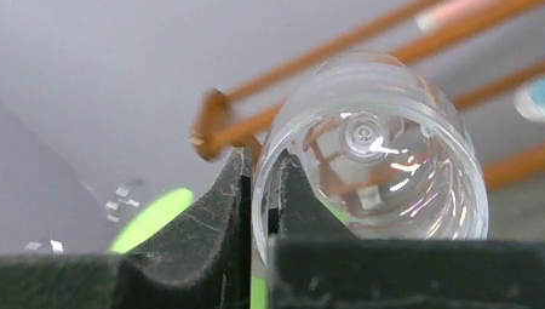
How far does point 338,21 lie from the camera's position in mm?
687

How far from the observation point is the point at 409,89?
0.159m

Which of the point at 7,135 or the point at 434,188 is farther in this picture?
the point at 7,135

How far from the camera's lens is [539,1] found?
1.380 feet

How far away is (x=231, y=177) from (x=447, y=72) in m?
0.603

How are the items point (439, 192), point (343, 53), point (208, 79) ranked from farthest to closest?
point (208, 79) > point (343, 53) > point (439, 192)

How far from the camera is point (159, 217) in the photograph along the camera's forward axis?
1.283ft

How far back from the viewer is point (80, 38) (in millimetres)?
831

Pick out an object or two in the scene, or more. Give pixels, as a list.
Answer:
- wine glass (373, 153)

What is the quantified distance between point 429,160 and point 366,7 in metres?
0.548

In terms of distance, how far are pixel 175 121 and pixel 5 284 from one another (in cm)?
88.5

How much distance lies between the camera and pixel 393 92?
0.501 feet

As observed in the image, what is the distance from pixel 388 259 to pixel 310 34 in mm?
702

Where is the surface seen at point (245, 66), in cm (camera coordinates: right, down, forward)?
(-4.0, -13.3, 78.2)

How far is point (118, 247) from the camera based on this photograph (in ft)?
1.302

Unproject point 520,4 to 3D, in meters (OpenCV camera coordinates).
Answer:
(0.210, -0.127, 0.426)

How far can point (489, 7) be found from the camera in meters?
0.443

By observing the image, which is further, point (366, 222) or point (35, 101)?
point (35, 101)
